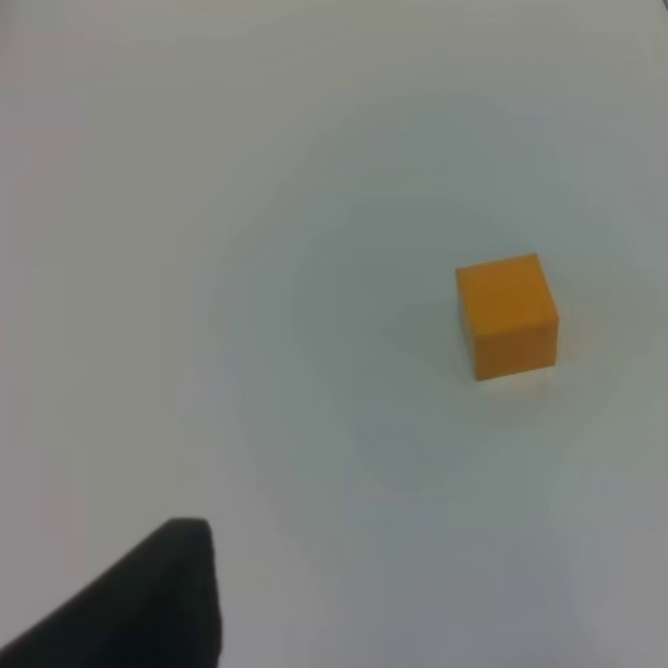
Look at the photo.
Question: Edge to edge, how wide is the orange block located at <511, 320>? Roughly is fine.
Answer: 40 mm.

Question: Camera-to-orange block located at <511, 320> range? Roughly is fine.
Answer: 371 mm.

